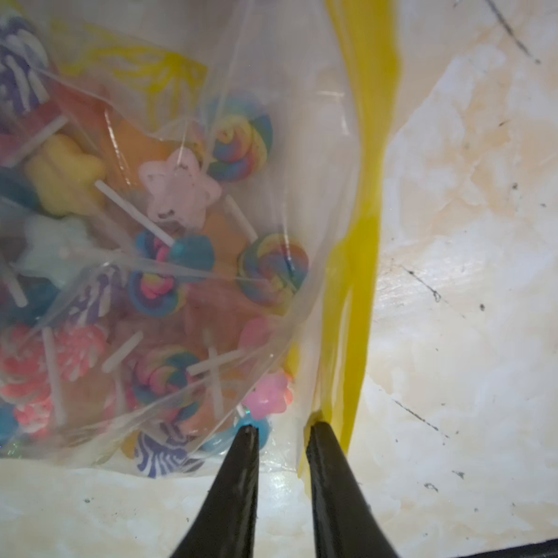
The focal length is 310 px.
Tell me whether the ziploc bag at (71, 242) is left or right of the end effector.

Looks like left.

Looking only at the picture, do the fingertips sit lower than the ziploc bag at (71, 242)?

Yes.

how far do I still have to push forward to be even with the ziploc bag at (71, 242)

About 3.2 cm.

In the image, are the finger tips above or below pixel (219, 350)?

The finger tips appear below pixel (219, 350) in the image.

